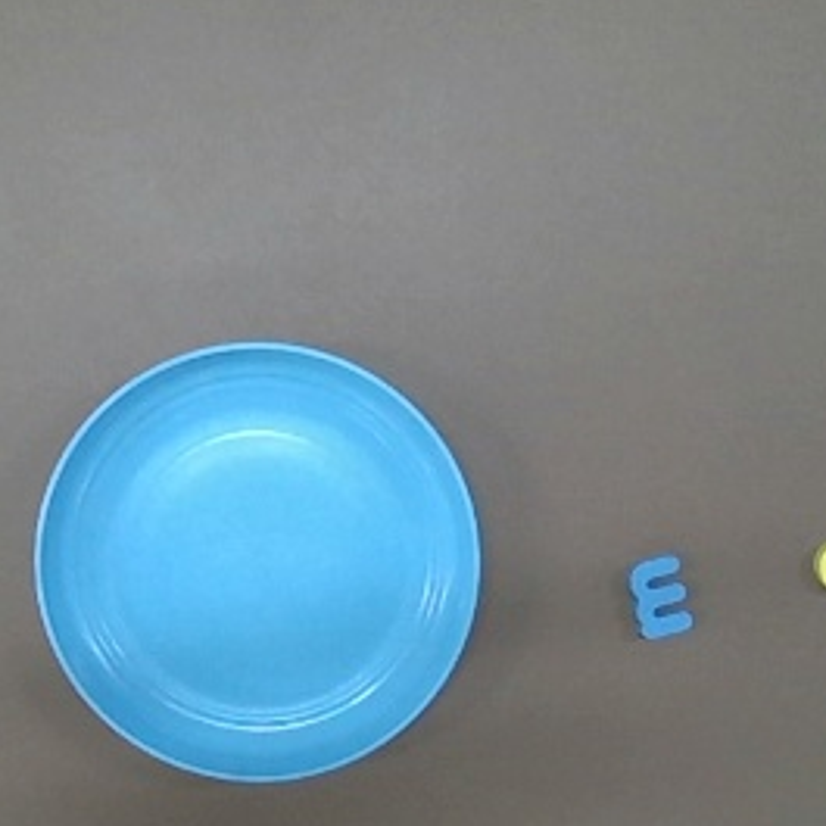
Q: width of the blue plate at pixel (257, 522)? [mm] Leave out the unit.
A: 195
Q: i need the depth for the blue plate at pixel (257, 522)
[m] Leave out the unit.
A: 0.552
